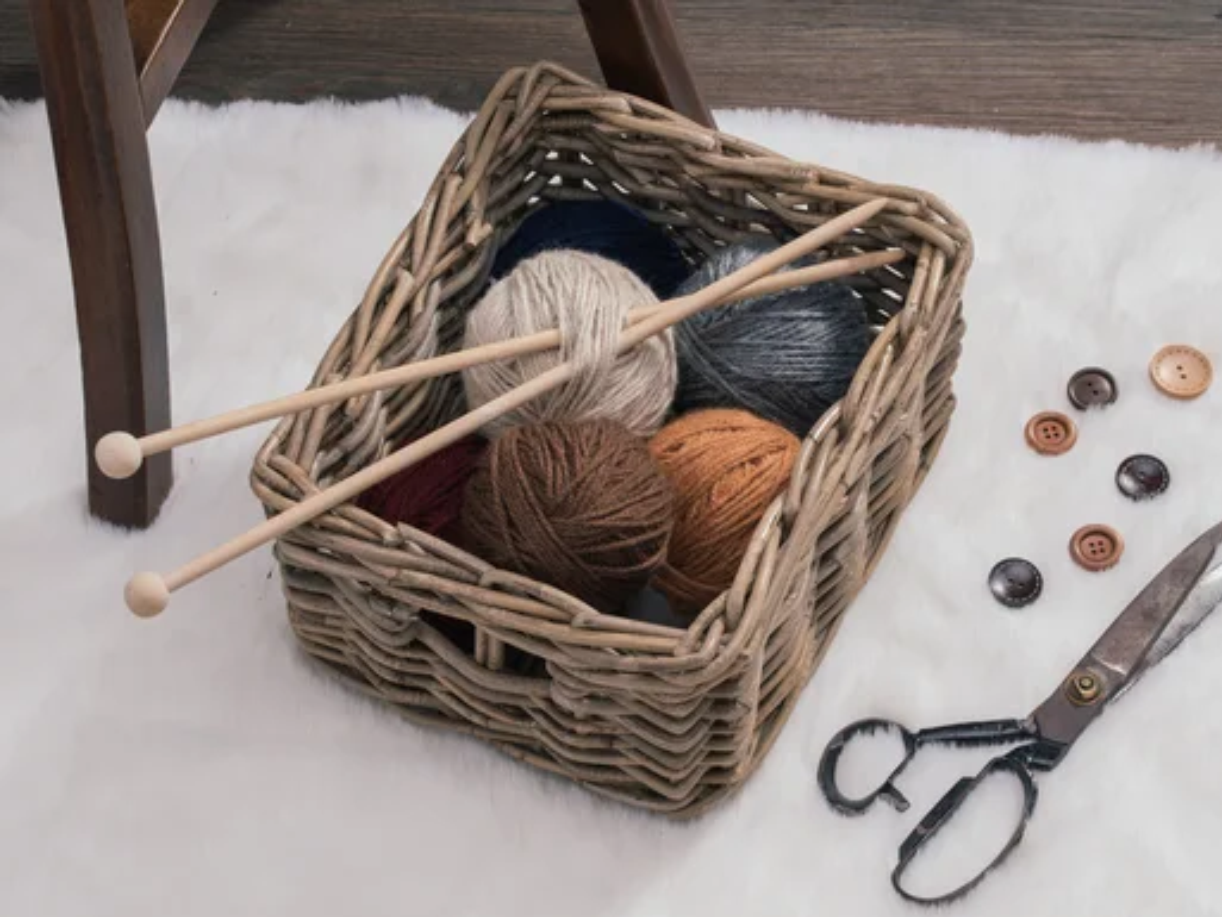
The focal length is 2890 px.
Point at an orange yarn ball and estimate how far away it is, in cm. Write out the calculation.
Pixel: (718, 496)
Edges: (684, 610), (742, 410)
Span in pixels = √((742 − 684)² + (610 − 410)²) = 208 px
Real span ≈ 9.4 cm
Distance from the camera = focal length × real span ÷ span in pixels = 2890 × 9.4 ÷ 208 = 130.6 cm
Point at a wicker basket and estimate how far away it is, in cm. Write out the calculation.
Pixel: (539, 629)
Edges: (482, 737), (761, 151)
Span in pixels = √((761 − 482)² + (737 − 151)²) = 649 px
Real span ≈ 29.6 cm
Distance from the camera = focal length × real span ÷ span in pixels = 2890 × 29.6 ÷ 649 = 131.8 cm
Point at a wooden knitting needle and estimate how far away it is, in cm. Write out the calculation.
Pixel: (232, 420)
Edges: (96, 456), (903, 256)
Span in pixels = √((903 − 96)² + (456 − 256)²) = 831 px
Real span ≈ 34.5 cm
Distance from the camera = focal length × real span ÷ span in pixels = 2890 × 34.5 ÷ 831 = 120.0 cm
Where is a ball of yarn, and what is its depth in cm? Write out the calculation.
Pixel: (570, 508)
Edges: (470, 479), (668, 537)
Span in pixels = √((668 − 470)² + (537 − 479)²) = 206 px
Real span ≈ 9.0 cm
Distance from the camera = focal length × real span ÷ span in pixels = 2890 × 9.0 ÷ 206 = 126.3 cm
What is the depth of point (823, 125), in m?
1.65
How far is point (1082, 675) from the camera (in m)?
1.34
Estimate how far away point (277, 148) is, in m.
1.63
